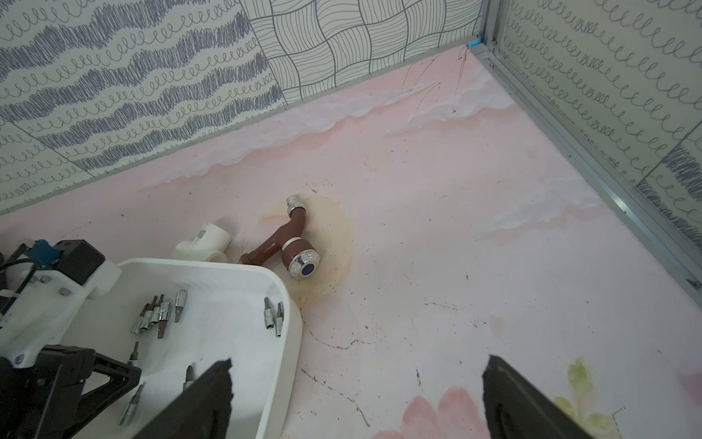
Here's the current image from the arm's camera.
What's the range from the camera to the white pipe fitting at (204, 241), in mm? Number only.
332
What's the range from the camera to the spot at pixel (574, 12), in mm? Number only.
341
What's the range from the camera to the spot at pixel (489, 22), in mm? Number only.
470
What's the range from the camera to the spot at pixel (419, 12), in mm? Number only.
449
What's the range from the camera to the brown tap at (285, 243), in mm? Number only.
311
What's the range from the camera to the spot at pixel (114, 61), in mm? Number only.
401
